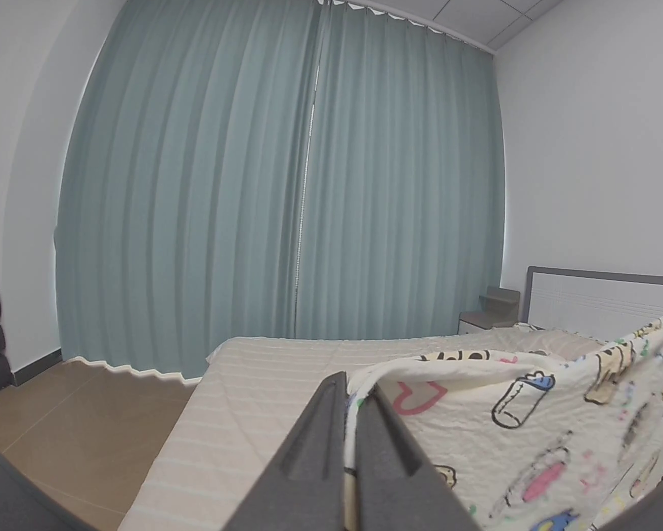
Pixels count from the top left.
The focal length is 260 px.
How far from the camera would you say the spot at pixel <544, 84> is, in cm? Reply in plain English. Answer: Looks like 132 cm.
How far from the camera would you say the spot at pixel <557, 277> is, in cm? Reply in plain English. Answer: Looks like 139 cm.
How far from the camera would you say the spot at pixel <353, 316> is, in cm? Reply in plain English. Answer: Looks like 169 cm.
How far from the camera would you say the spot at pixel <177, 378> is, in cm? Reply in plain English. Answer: Looks like 154 cm.
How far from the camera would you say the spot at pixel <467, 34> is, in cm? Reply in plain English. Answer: Looks like 165 cm.
